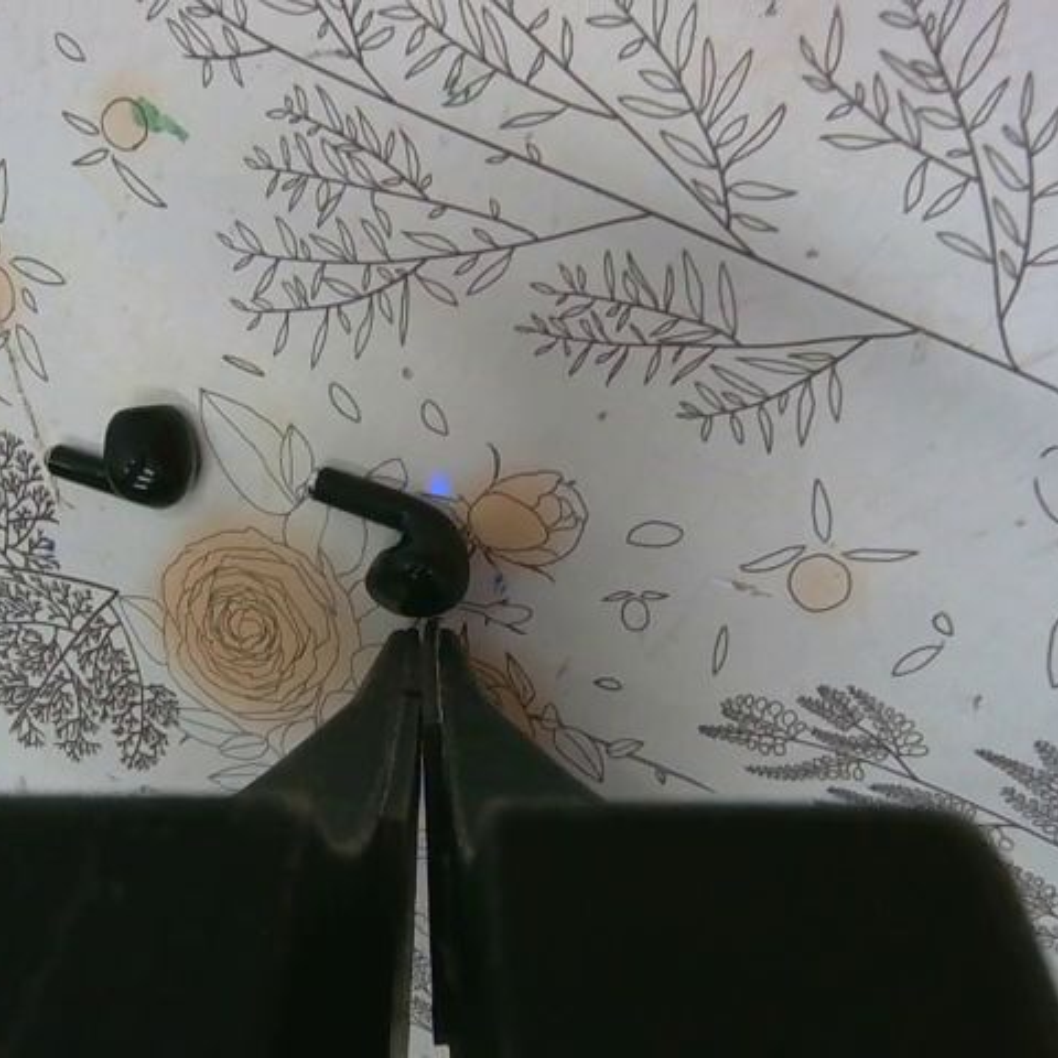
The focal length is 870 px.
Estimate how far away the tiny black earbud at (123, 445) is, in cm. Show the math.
Physical span: about 1.5 cm
Edges: (123, 411), (123, 497)
Span in pixels = 497 - 411 = 86 px
Depth = focal length * physical span / span in pixels = 870 * 1.5 / 86 = 15.2 cm
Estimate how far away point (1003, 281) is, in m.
0.114
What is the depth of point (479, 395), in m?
0.137
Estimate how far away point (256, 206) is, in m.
0.138
